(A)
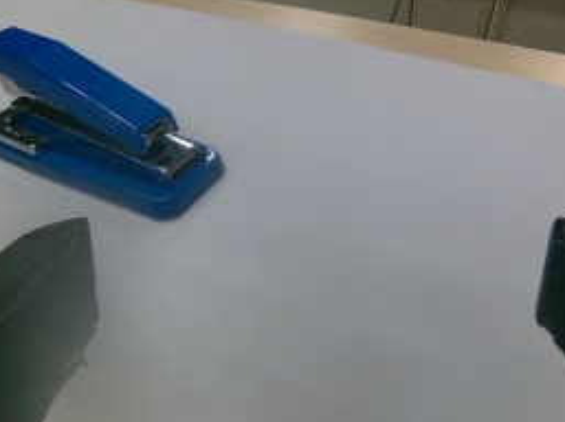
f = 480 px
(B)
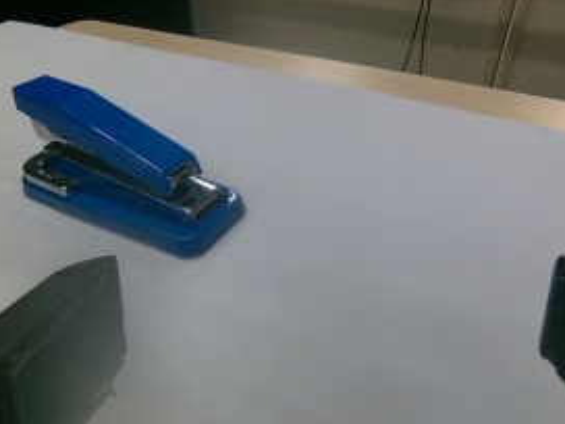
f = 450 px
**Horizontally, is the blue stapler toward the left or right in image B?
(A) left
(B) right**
A

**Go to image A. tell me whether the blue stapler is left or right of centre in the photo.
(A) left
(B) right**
A

